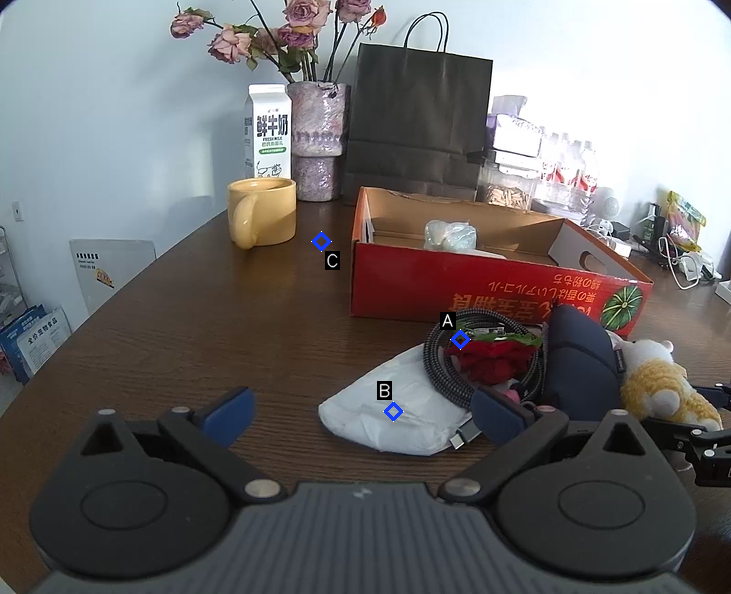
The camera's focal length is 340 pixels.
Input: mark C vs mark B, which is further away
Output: Mark C, by depth.
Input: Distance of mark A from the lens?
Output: 0.234 meters.
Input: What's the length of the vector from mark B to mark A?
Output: About 0.075 meters.
